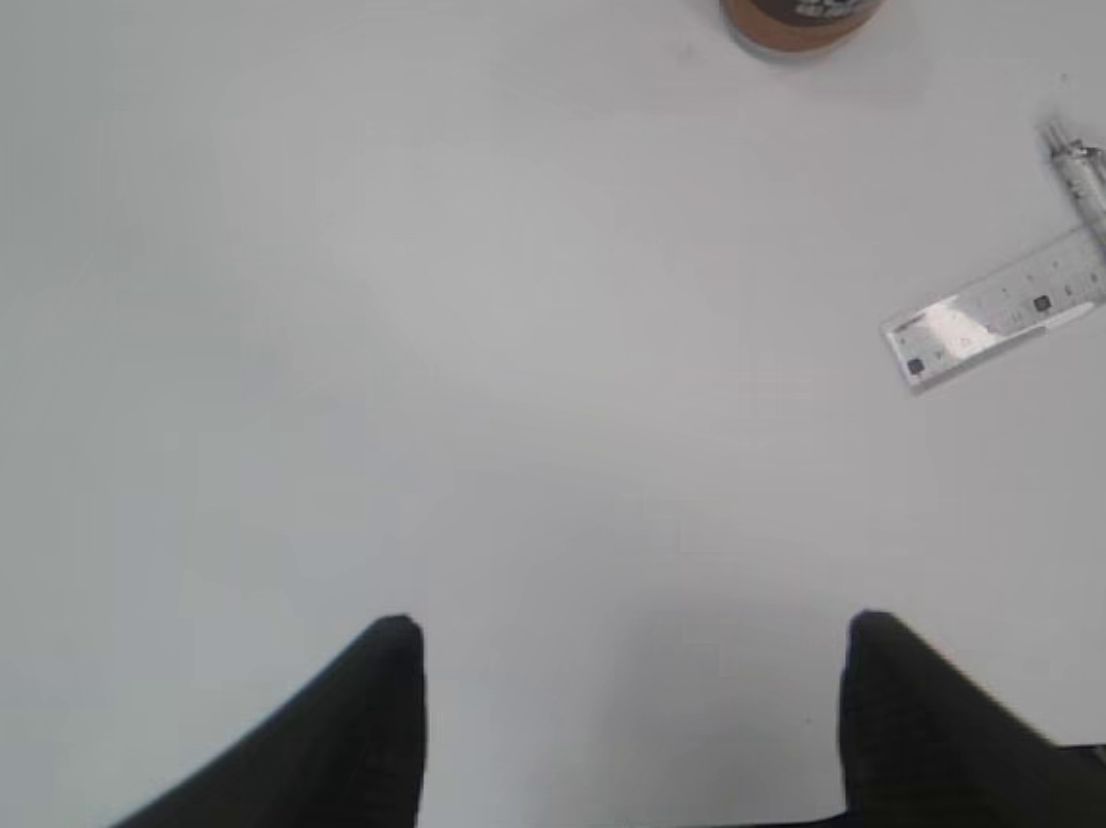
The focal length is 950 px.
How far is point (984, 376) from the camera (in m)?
0.36
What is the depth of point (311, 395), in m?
0.35
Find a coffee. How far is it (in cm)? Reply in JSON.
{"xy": [776, 24], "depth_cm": 31.5}
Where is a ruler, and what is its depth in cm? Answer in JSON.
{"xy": [1048, 288], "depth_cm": 35.2}
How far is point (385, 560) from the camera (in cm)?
35.3
